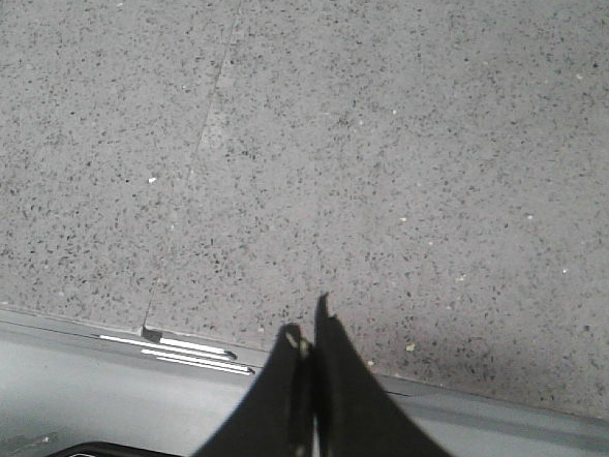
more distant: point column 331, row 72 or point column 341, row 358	point column 331, row 72
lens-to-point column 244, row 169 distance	30.3 cm
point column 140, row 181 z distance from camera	30.0 cm
